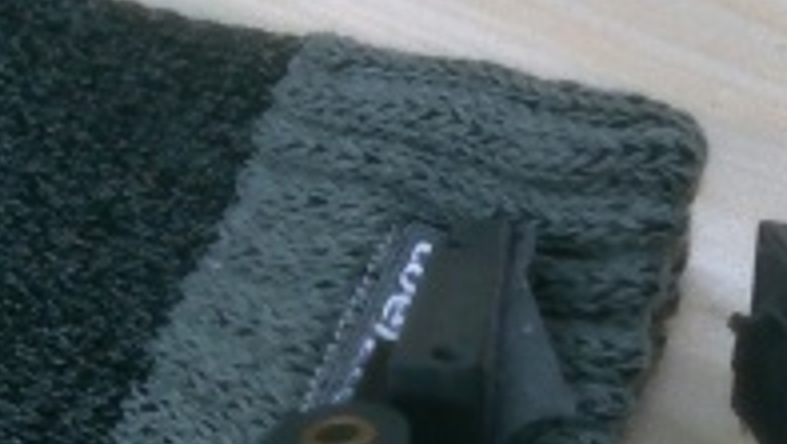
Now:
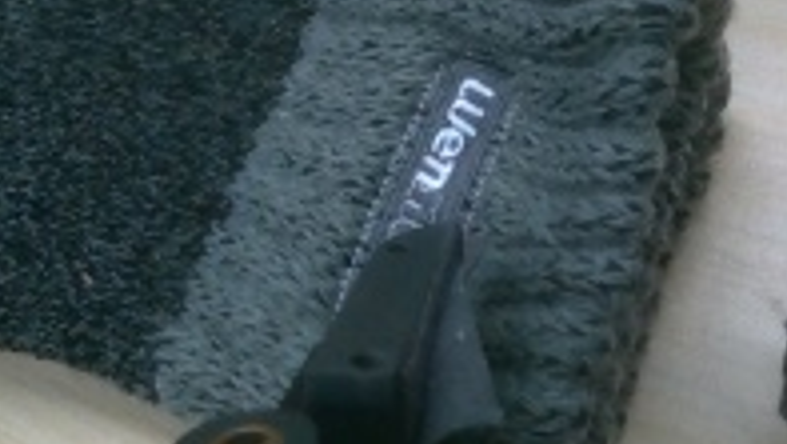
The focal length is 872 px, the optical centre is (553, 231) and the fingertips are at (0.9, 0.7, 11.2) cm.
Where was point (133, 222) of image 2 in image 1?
[40, 378]
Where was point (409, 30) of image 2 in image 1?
[361, 189]
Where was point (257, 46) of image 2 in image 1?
[187, 186]
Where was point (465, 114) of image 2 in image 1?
[416, 278]
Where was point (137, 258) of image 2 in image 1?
[44, 422]
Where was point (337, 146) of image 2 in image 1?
[279, 308]
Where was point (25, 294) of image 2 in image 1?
out of view
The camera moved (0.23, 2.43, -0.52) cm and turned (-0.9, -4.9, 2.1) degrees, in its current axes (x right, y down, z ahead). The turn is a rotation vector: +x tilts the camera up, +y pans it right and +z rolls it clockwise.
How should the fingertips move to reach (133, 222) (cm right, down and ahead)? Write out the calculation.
In image 1: (40, 378)
Lens distortion: small
Corrected for the turn = (40, 378) rotated by (0.9, 4.9, -2.1) degrees = (142, 374)
Disparity in y = 374 - 222 = 152 px
Pixels from centre = 374 - 231 = 143 px
Depth = (focal length * move down - pixels from centre * move ahead) / disparity = (872 * 2.43 - 143 * (-0.52)) / 152 = (2118.96 - (-74.36)) / 152 = 2193.32 / 152 = 14.4 cm
Right of the camera = (x - centre x) * depth / focal length = (133 - 553) * 14.4 / 872 = -6.9 cm
Down from the camera = (y - centre y) * depth / focal length = (222 - 231) * 14.4 / 872 = -0.1 cm
Offset = (right, down, depth) - fingertips = (-6.9, -0.1, 14.4) - (0.9, 0.7, 11.2) = (-7.8, -0.8, 3.2) cm
If I closed now, would that point be between the fingertips? no
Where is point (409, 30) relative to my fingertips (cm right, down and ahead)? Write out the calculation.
In image 1: (361, 189)
Lens distortion: small
Corrected for the turn = (361, 189) rotated by (0.9, 4.9, -2.1) degrees = (436, 182)
Disparity in y = 182 - 30 = 152 px
Pixels from centre = 182 - 231 = -49 px
Depth = (focal length * move down - pixels from centre * move ahead) / disparity = (872 * 2.43 - (-49) * (-0.52)) / 152 = (2118.96 - 25.48) / 152 = 2093.48 / 152 = 13.8 cm
Right of the camera = (x - centre x) * depth / focal length = (409 - 553) * 13.8 / 872 = -2.3 cm
Down from the camera = (y - centre y) * depth / focal length = (30 - 231) * 13.8 / 872 = -3.2 cm
Offset = (right, down, depth) - fingertips = (-2.3, -3.2, 13.8) - (0.9, 0.7, 11.2) = (-3.2, -3.9, 2.6) cm
If I closed now, would that point be between the fingertips? no
